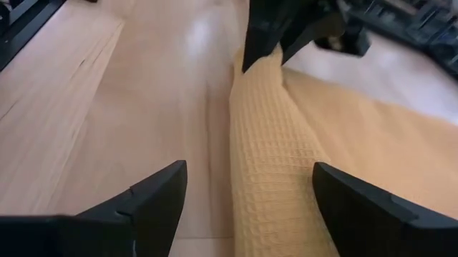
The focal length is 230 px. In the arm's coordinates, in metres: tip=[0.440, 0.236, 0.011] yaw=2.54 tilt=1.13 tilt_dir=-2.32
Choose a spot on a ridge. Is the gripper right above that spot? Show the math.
Ridge: at (268, 143)
Going straight down, the gripper lands at: (247, 175)
Gap right in the picture ≈ 0.011 m
Gap up in the picture ≈ 0.019 m
Picture right, in the arm's axes = (cos(yaw), sin(yaw)) = (cos(2.54), sin(2.54)) = (-0.824, 0.566)
Picture up, in the arm's axes = (-sin(yaw), cos(yaw)) = (-0.566, -0.824)
Move = gap right × picture right + gap up × picture up = 0.011 × (-0.824, 0.566) + 0.019 × (-0.566, -0.824) = (-0.020, -0.009) m
Goal = tip + move = (0.440, 0.236) + (-0.020, -0.009) = (0.420, 0.227) m
Length of the move = √((-0.020)² + (-0.009)²) = 0.022 m
Lined up (within 0.02 m)? 0.022 ≥ 0.02, so no
